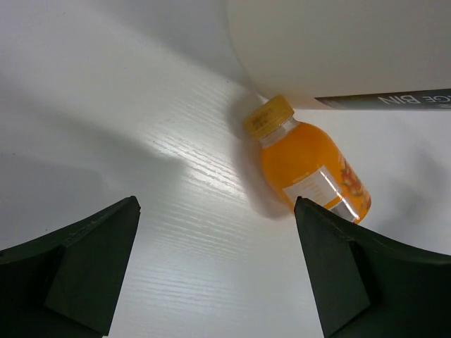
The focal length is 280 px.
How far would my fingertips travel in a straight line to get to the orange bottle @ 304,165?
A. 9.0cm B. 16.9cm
A. 9.0cm
